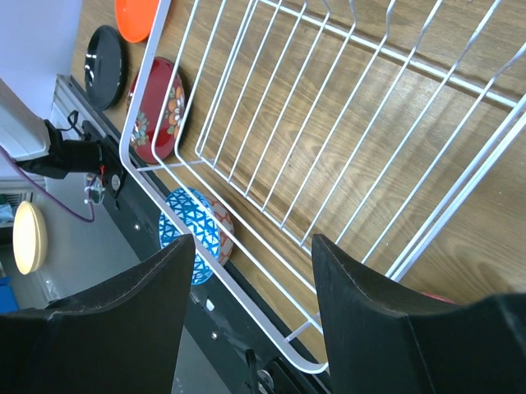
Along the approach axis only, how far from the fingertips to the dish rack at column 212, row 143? Roughly 257mm ahead of the tips.
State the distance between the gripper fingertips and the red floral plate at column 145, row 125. About 442mm from the red floral plate.
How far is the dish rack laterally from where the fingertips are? From here, 63mm left.
